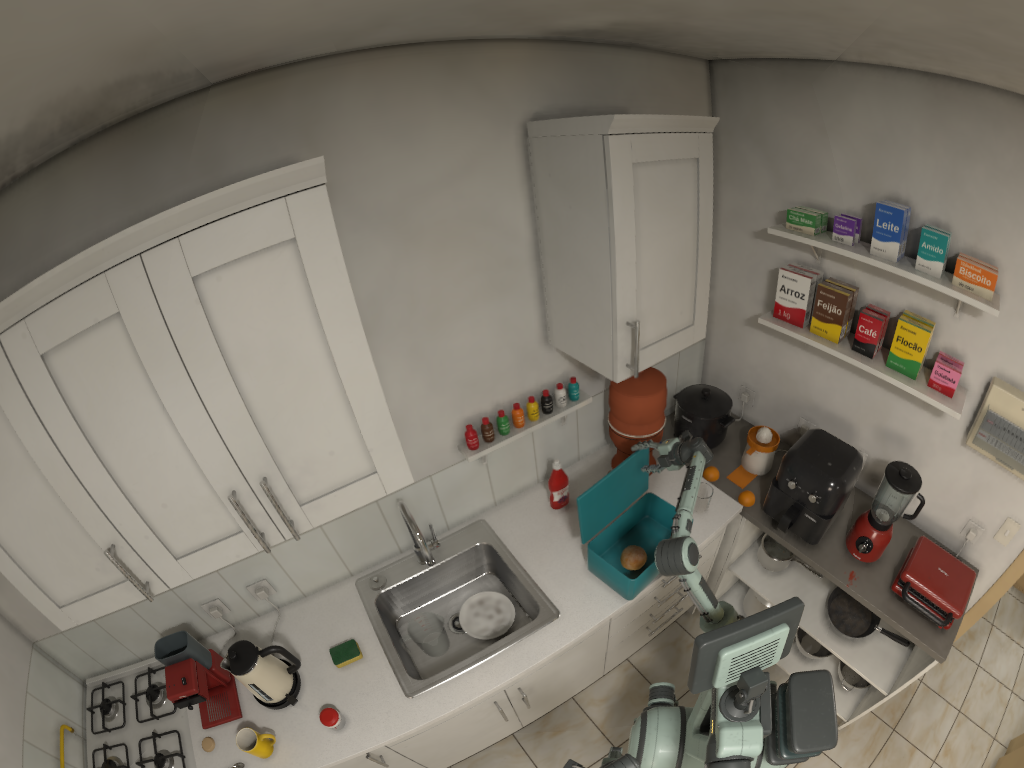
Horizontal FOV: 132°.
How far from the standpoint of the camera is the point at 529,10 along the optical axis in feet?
2.254

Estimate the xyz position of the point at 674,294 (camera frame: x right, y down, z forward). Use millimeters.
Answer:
(465, -256, 1196)

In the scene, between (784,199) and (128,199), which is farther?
(784,199)

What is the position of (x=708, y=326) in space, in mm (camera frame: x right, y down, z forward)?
(914, -267, 1918)

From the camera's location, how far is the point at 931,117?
71.1 centimetres

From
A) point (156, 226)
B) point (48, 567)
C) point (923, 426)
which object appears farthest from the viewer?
point (923, 426)

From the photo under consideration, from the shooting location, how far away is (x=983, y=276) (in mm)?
693

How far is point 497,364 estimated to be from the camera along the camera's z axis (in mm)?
1382

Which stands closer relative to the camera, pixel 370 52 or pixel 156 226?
pixel 156 226

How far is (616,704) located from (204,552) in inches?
72.40

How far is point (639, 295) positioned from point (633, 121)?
0.450m

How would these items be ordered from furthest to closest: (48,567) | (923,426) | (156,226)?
(923,426) > (48,567) > (156,226)

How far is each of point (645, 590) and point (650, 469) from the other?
0.397 metres

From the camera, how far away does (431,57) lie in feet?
2.866

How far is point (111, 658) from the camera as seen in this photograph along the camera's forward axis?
0.959 metres

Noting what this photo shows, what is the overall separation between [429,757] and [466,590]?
2.283 feet

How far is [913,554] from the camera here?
996 mm

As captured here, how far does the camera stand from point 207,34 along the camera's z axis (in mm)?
393

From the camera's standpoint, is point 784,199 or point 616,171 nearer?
point 616,171

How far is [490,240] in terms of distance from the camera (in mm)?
1188

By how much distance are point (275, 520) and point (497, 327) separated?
82.1 cm

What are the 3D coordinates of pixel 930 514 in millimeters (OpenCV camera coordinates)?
(1614, 503, 1118)

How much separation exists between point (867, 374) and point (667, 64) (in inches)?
52.34
